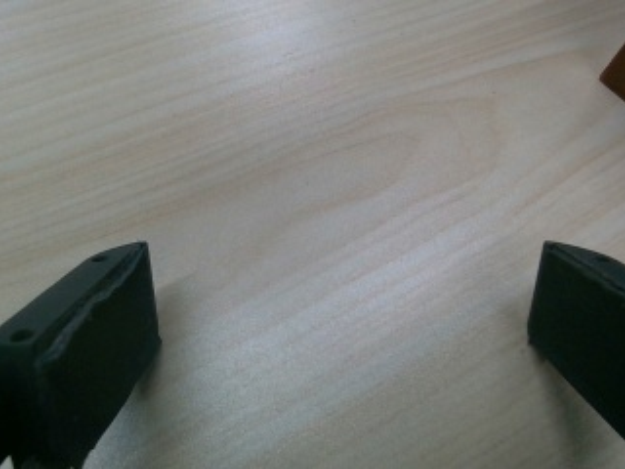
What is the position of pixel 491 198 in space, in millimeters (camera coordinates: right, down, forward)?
(49, -10, 117)

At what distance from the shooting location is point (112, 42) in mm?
143

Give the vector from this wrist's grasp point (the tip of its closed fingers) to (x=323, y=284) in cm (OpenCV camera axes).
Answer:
(-0.4, 0.6, -0.8)

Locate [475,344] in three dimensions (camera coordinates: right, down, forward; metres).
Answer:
(0.038, 0.025, 0.099)

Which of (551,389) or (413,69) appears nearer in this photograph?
(551,389)

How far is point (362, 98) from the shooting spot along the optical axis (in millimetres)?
134

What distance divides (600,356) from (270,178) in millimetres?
84

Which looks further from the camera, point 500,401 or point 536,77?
point 536,77

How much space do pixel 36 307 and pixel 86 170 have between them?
6.9cm

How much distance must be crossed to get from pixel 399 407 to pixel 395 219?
47 mm

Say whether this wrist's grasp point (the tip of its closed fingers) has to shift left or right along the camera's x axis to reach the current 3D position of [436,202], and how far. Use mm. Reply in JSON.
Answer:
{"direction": "right", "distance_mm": 27}

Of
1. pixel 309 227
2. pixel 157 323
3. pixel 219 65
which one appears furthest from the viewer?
pixel 219 65

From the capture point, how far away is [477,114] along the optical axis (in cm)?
13.2

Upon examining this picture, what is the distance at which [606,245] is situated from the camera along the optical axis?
111 millimetres

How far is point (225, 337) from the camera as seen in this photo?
0.10 m

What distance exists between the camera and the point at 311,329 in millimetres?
99

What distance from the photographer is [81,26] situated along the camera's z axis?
147 millimetres

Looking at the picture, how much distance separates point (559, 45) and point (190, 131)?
0.13 m

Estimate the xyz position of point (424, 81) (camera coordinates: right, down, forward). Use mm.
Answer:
(36, -50, 138)

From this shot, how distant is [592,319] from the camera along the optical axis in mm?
74

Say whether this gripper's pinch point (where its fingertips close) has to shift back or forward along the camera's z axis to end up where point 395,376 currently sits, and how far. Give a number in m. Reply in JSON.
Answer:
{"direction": "back", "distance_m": 0.018}

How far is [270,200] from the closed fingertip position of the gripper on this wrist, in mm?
25

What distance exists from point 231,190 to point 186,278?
0.091 feet

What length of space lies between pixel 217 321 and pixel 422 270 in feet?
0.17

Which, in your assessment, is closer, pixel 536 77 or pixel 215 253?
pixel 215 253

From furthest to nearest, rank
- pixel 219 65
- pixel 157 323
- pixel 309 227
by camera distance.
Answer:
pixel 219 65
pixel 309 227
pixel 157 323

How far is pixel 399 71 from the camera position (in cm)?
14.0
